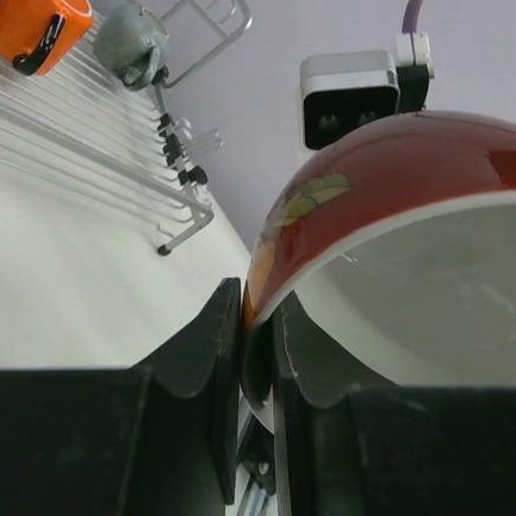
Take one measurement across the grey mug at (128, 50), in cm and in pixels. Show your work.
True size ≈ 10.3 cm
Edge pixels: (110, 70), (159, 18)
Size in the image = √((159 - 110)² + (70 - 18)²) = 71 px
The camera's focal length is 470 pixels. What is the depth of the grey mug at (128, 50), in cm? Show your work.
Depth = focal length × true size / size in the image = 470 × 10.3 / 71 = 68.2 cm
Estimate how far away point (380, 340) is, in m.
0.16
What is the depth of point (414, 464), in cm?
3.0
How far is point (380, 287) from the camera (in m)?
0.16
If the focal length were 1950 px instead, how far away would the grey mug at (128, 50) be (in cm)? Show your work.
Depth = focal length × true size / size in the image = 1950 × 10.3 / 71 = 282.9 cm
